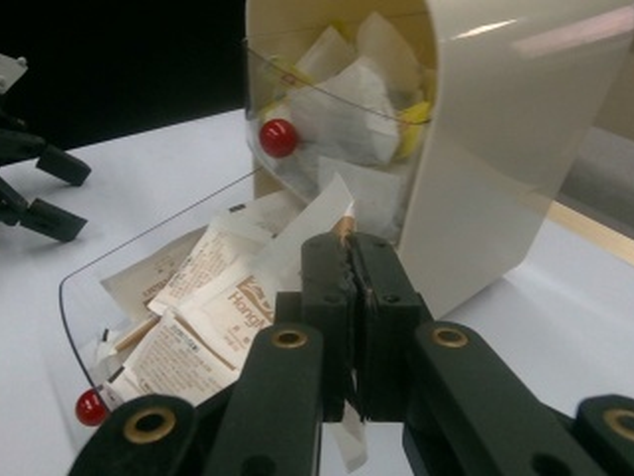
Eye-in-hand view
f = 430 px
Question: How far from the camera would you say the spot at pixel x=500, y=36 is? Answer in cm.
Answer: 15.4 cm.

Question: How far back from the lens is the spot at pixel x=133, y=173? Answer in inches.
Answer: I'd say 15.9 in.

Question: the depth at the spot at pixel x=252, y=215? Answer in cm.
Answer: Maybe 25.9 cm.

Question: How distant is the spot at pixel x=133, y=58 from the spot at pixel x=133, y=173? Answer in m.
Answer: They're about 0.164 m apart.

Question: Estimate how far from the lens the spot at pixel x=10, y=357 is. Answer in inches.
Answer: 9.7 in.

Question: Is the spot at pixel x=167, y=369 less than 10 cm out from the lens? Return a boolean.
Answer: false

